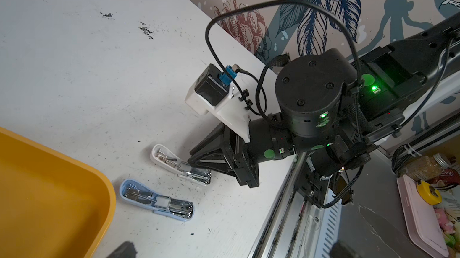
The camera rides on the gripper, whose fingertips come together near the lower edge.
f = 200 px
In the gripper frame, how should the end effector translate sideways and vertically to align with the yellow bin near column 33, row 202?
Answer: 24.1 centimetres left / 9.0 centimetres down
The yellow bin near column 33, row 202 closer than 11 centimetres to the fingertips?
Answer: No
